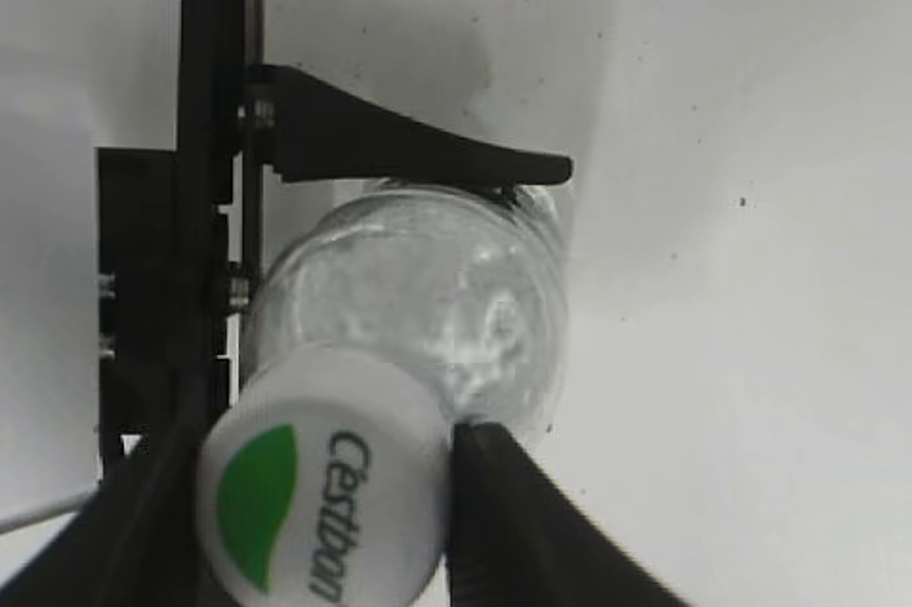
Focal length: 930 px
**If a printer prints this photo starting from its top edge, which of the cap at pixel (323,514) or the bottle shoulder at pixel (428,283) gets printed first?
1: the bottle shoulder 2: the cap**
1

**If the photo were read like a map with north at the top, which of the bottle shoulder at pixel (428,283) or the cap at pixel (323,514) would be further south?
1: the bottle shoulder 2: the cap**
2

**Which of the bottle shoulder at pixel (428,283) or the cap at pixel (323,514) could the wrist camera touch with a shorter straight move?
1: the cap 2: the bottle shoulder**
1

